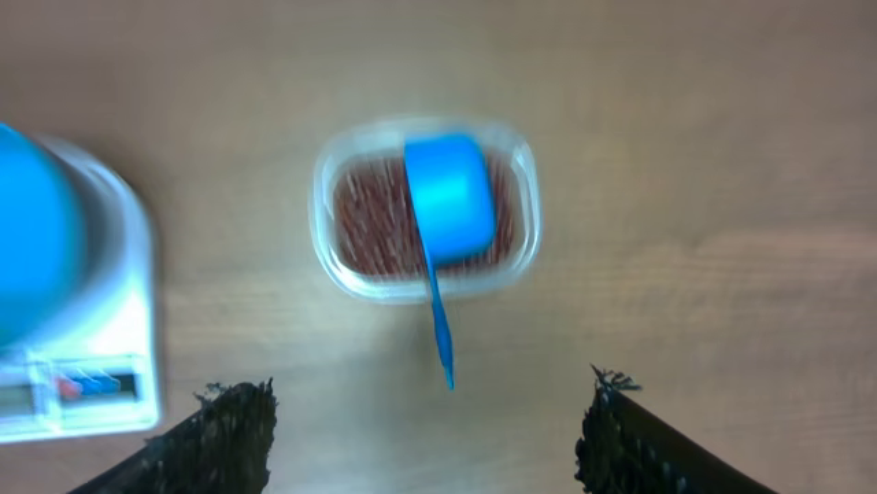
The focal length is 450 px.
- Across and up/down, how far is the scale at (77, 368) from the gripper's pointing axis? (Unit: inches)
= left 10.7, down 6.0
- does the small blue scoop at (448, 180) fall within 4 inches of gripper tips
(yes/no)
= No
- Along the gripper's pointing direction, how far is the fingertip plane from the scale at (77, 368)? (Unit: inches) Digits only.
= 7.5
